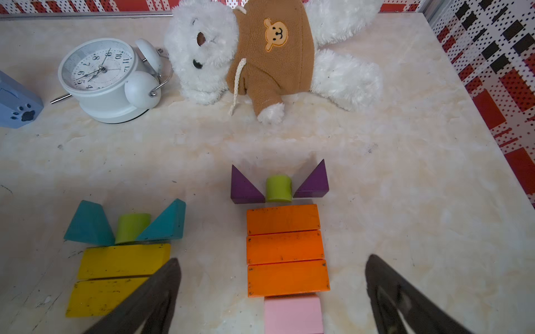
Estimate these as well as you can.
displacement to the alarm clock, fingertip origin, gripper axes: Left 223 millimeters; up 69 millimeters; forward 222 millimeters
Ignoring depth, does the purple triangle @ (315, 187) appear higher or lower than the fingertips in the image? Higher
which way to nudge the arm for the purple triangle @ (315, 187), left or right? Right
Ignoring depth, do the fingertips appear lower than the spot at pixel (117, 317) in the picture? No
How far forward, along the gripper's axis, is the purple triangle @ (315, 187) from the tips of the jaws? About 133 millimeters
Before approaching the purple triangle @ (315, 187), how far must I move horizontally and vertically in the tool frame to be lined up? Right 56 millimeters; down 39 millimeters
